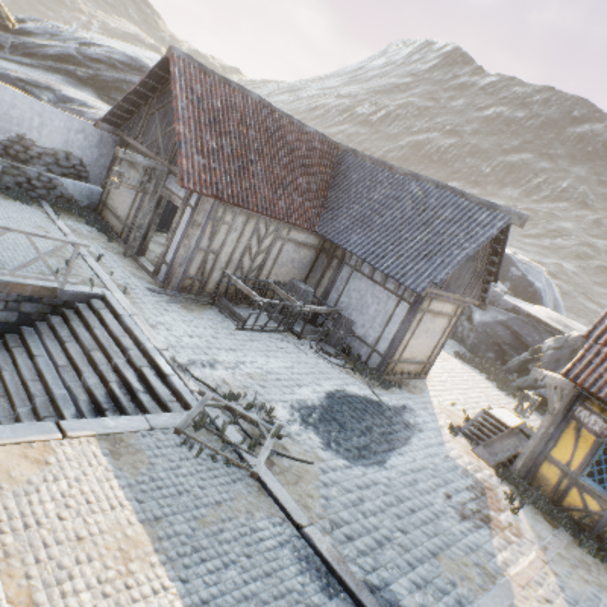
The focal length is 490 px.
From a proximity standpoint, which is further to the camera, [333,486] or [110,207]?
[110,207]

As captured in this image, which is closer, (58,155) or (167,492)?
(167,492)

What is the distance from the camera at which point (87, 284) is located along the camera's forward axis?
11.3m

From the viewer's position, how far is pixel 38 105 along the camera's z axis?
47.6ft

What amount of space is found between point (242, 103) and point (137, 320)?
7.85 meters

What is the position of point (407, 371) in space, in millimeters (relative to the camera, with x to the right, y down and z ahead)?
(3304, 2112, 15935)

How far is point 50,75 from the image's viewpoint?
80.6ft

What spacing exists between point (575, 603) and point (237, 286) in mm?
9687

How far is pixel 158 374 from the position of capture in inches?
375

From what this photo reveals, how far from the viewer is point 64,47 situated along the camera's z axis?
26213 millimetres

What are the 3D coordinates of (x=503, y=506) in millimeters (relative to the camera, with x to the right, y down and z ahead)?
(4293, 4339, 11058)

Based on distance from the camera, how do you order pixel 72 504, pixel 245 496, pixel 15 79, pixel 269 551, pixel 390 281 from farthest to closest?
pixel 15 79
pixel 390 281
pixel 245 496
pixel 269 551
pixel 72 504

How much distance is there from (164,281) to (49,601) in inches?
367

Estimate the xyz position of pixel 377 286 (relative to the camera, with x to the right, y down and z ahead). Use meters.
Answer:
(2.26, -0.59, 15.20)

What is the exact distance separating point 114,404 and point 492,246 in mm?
11903

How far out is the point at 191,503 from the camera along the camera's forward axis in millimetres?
6756

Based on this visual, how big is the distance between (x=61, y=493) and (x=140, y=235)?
9.69 m

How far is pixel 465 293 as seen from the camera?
15976 mm

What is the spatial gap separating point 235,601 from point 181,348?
19.0 feet

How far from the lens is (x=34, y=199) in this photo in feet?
50.1

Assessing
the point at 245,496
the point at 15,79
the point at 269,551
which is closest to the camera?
the point at 269,551

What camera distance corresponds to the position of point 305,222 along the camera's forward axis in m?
15.5

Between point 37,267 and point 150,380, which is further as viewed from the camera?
point 37,267
